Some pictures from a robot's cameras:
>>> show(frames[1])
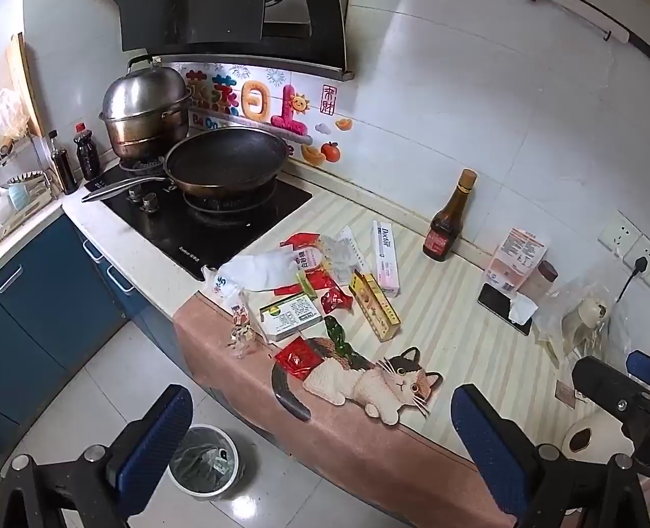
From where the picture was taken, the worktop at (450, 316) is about 622 millimeters away.
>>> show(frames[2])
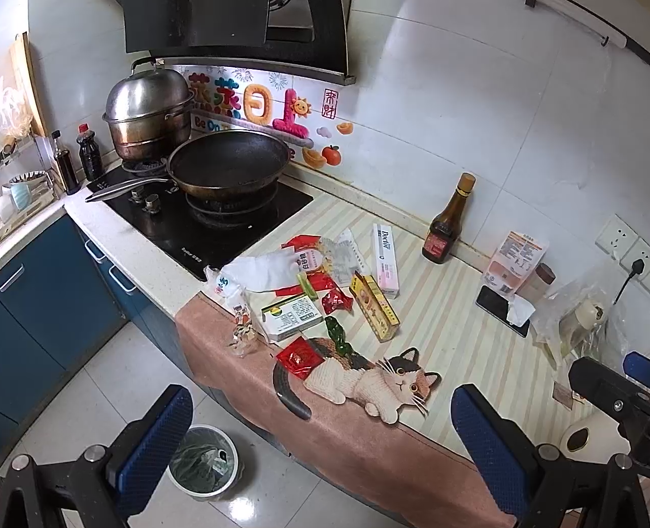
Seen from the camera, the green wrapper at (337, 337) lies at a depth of 555 millimeters.
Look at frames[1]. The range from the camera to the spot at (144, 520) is 732 millimeters.
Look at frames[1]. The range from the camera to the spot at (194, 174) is 711 millimeters.
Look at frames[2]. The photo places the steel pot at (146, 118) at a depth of 712 millimeters.
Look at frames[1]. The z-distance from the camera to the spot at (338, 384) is 494 millimeters.
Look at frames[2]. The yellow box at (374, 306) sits 572 millimeters from the camera.
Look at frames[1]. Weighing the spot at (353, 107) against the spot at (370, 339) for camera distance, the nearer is the spot at (370, 339).
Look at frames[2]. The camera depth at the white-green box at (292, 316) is 563 millimeters.
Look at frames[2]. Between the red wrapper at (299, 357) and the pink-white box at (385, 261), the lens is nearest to the red wrapper.
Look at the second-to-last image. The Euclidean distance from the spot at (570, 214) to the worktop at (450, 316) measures 370 millimeters.
